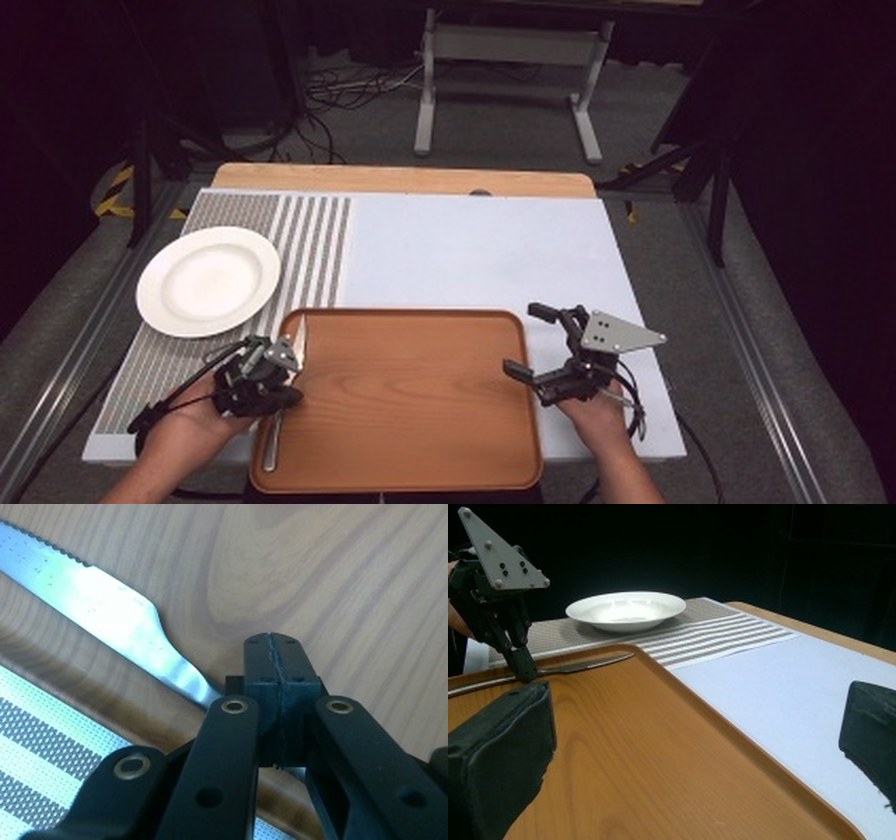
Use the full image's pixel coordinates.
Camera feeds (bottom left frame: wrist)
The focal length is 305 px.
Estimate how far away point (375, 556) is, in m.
0.115
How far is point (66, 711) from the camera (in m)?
0.111
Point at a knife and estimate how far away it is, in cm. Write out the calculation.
Pixel: (101, 609)
Opposite edges: (72, 619), (105, 572)
Span in pixels = √((105 - 72)² + (619 - 572)²) = 57 px
Actual span ≈ 2.0 cm
Distance from the camera = focal length × actual span / span in pixels = 305 × 2.0 / 57 = 10.7 cm
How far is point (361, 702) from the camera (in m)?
0.114
